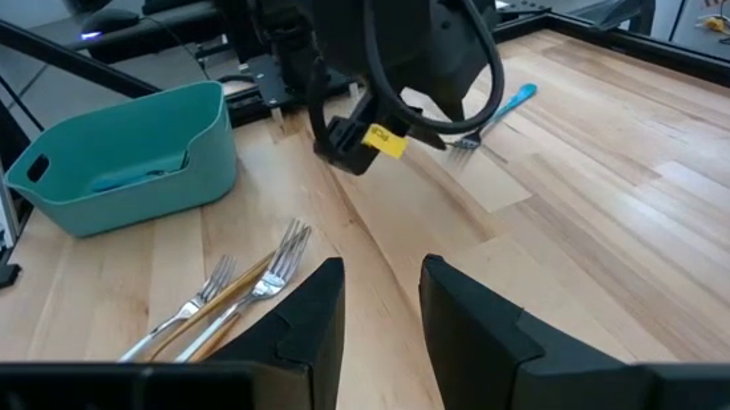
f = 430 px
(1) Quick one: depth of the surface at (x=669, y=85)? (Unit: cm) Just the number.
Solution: 45.8
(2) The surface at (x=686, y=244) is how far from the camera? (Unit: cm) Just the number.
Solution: 29.6
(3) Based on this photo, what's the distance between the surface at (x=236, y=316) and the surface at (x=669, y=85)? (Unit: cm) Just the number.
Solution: 48.3
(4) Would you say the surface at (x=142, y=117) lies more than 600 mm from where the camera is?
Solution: nope
